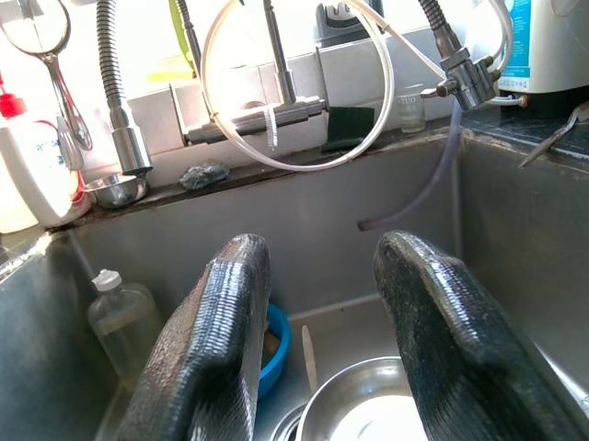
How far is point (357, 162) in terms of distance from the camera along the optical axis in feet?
1.57

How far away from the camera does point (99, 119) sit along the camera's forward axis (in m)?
0.49

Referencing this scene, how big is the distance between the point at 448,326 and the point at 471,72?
1.077 ft

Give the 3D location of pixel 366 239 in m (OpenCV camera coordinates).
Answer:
(0.097, 0.029, 0.517)

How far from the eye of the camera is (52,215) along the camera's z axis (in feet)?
1.46

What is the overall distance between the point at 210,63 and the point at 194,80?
2.03 inches

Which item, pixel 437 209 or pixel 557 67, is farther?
pixel 437 209

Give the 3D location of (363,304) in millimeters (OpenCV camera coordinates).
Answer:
(98, 127, 538)

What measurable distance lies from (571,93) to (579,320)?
24.2 centimetres

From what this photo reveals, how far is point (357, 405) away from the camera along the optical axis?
37.8cm

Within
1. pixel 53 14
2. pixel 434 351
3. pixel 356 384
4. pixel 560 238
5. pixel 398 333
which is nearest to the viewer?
pixel 434 351

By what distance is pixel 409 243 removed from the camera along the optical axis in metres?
0.08

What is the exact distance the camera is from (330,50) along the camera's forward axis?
487mm

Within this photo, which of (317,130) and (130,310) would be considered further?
(317,130)

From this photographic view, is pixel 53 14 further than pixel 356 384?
Yes

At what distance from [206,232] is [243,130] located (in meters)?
0.14

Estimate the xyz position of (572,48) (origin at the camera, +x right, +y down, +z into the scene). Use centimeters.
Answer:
(28.2, -17.5, 37.2)

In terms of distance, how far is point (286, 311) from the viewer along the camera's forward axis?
0.54 meters

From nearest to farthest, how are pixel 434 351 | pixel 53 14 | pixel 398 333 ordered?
pixel 434 351
pixel 398 333
pixel 53 14

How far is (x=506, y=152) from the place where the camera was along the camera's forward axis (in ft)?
1.25

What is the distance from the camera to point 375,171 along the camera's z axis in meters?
0.48

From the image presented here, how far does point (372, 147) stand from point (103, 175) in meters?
0.37

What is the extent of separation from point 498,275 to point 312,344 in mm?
251
